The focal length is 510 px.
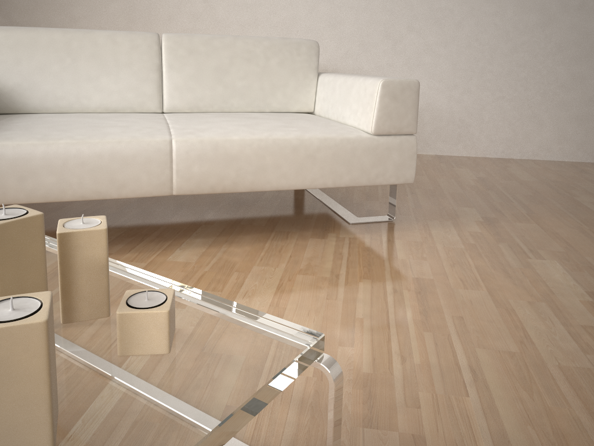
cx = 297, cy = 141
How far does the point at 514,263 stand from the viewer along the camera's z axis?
1.65m

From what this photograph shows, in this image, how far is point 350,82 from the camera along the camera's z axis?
6.66ft

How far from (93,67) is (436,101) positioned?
2.34 metres

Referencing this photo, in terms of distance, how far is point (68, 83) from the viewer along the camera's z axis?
81.0 inches

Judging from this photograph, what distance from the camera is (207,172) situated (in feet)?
5.43

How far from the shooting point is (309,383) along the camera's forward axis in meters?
1.01

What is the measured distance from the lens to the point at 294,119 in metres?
2.01

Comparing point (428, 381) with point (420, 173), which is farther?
point (420, 173)

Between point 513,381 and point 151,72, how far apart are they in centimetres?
173

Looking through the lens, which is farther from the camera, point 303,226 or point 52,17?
point 52,17

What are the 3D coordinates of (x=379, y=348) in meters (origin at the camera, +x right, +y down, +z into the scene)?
(0.18, 0.46, 1.14)

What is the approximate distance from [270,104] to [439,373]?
1.48 meters

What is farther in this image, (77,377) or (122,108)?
(122,108)

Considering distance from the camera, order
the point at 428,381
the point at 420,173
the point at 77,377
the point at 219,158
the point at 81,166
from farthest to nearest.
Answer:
the point at 420,173, the point at 219,158, the point at 81,166, the point at 428,381, the point at 77,377

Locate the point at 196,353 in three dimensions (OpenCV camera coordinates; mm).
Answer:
(-130, 276, 661)

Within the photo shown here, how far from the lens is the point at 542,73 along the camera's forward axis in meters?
3.44

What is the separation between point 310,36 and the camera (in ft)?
11.8

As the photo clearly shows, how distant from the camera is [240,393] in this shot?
585mm

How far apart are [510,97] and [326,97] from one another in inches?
71.9

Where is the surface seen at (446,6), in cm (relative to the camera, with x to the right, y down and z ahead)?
(102, -92, 346)

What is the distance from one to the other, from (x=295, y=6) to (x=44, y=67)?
1.96 meters

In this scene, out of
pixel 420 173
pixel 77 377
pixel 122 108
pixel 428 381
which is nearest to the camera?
pixel 77 377

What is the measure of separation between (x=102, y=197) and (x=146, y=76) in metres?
0.73
